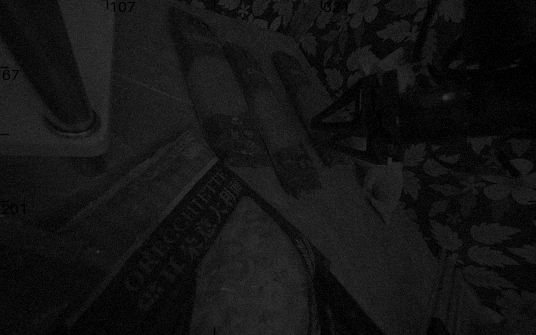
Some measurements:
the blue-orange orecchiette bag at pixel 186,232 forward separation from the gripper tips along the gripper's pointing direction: 5 cm
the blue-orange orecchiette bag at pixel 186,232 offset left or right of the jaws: 6 cm to the left
